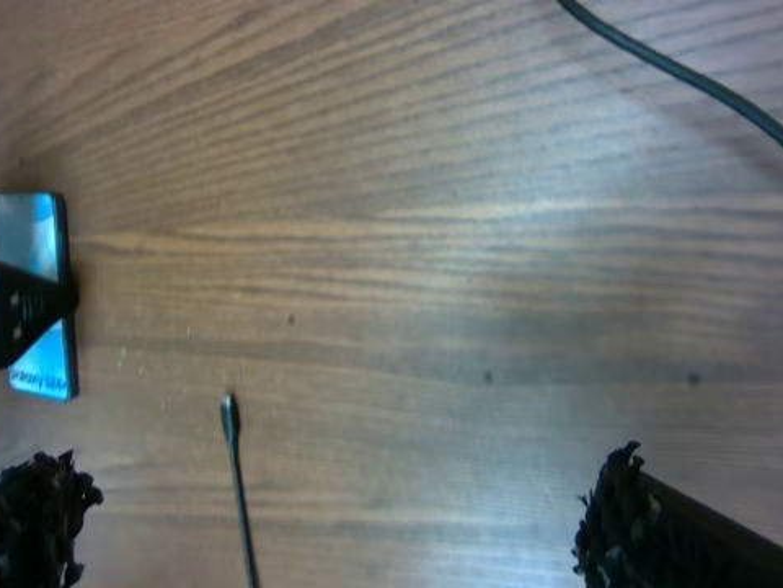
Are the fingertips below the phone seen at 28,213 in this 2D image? Yes.
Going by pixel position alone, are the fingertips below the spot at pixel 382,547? No.
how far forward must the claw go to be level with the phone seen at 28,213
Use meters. Measured along the approach axis, the fingertips are short of the phone seen at 28,213 by 0.305 meters.
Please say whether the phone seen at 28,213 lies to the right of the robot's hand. no
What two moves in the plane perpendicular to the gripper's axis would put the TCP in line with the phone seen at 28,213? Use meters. The alignment correction needed for the phone seen at 28,213 in the gripper's own frame is 0.231 meters left and 0.037 meters down.
